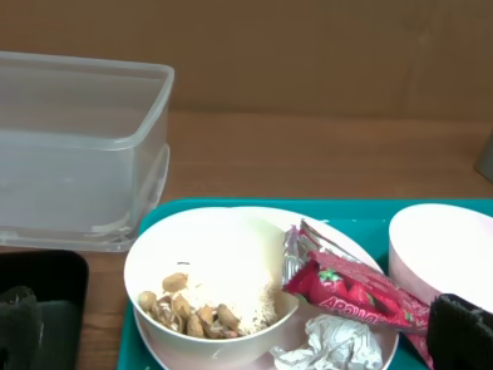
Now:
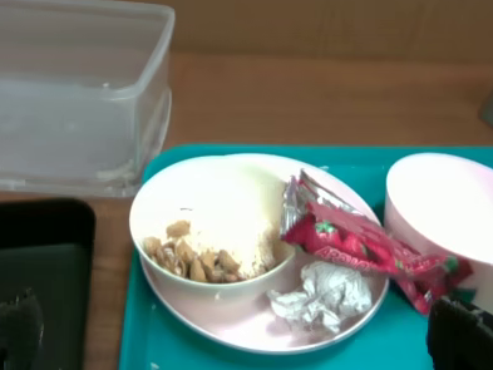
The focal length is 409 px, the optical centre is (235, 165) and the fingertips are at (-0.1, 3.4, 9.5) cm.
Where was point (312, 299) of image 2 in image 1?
[319, 356]
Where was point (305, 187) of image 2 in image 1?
[306, 237]
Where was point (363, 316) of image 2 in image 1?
out of view
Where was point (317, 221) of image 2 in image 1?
[320, 270]
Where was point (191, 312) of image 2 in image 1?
out of view
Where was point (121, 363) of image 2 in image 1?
out of view
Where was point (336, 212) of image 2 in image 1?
[340, 261]
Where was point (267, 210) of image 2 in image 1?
[269, 262]
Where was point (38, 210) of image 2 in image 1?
[28, 262]
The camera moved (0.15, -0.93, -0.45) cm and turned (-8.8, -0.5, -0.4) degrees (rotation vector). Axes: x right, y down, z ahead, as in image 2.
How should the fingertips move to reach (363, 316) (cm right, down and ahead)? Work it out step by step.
Match in image 1: out of view, so can't triangulate
Depth ≈ 24.7 cm
Right of the camera = (x − centre x) × depth ÷ focal length = (363 − 235) × 24.7 ÷ 409 = 7.7 cm
Down from the camera = (y − centre y) × depth ÷ focal length = (316 − 165) × 24.7 ÷ 409 = 9.1 cm
Offset = (right, down, depth) − fingertips = (7.7, 9.1, 24.7) − (-0.1, 3.4, 9.5) = (7.8, 5.7, 15.2) cm
Would the fingertips close on that exact spot? no
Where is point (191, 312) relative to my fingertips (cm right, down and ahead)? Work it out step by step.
Match in image 1: out of view, so can't triangulate
Depth ≈ 25.2 cm
Right of the camera = (x − centre x) × depth ÷ focal length = (191 − 235) × 25.2 ÷ 409 = -2.7 cm
Down from the camera = (y − centre y) × depth ÷ focal length = (312 − 165) × 25.2 ÷ 409 = 9.1 cm
Offset = (right, down, depth) − fingertips = (-2.7, 9.1, 25.2) − (-0.1, 3.4, 9.5) = (-2.6, 5.7, 15.7) cm
Would the fingertips close on that exact spot? no
